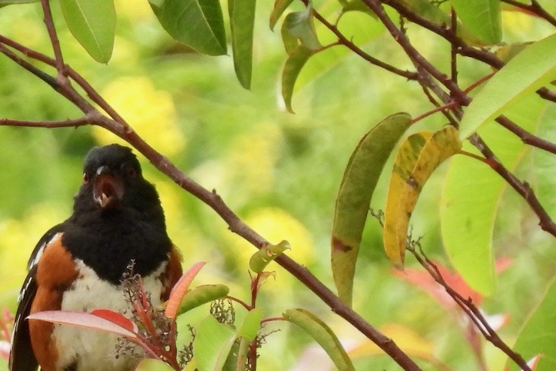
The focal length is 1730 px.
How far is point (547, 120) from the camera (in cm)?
78.4
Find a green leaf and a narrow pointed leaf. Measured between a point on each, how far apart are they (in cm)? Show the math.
Green leaf: at (481, 198), depth: about 79.0 cm
Narrow pointed leaf: at (359, 197), depth: about 72.3 cm
Difference across the image: about 6.3 cm
Depth difference = 79.0 - 72.3 = 6.7 cm
Distance = sqrt(difference across the image^2 + depth difference^2) = sqrt(6.3^2 + 6.7^2) = 9.2 cm
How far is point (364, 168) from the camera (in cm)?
72.0
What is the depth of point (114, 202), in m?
1.110
